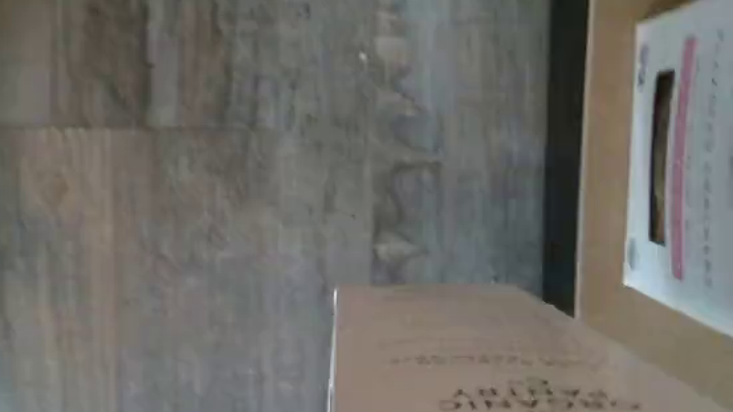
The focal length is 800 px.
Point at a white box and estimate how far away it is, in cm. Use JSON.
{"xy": [677, 262], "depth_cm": 31.4}
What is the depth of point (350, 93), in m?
0.440
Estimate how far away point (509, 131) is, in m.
0.443
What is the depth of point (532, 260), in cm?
44.8
